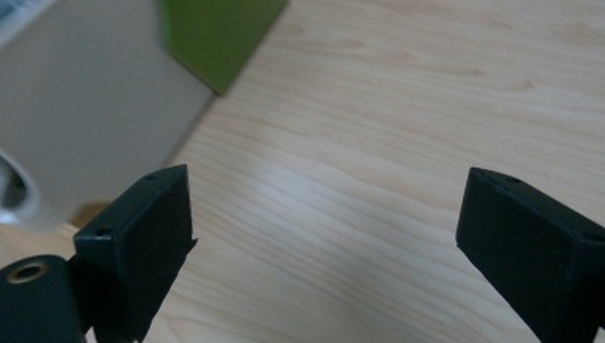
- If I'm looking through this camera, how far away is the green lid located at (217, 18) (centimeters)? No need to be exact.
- 20 centimeters
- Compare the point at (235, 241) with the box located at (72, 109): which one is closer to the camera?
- the box located at (72, 109)
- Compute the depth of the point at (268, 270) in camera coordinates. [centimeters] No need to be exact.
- 18 centimeters
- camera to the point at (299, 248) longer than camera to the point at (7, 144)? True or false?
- true
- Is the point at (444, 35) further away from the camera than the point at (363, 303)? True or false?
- true
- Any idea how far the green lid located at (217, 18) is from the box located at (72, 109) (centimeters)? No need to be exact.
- 10 centimeters
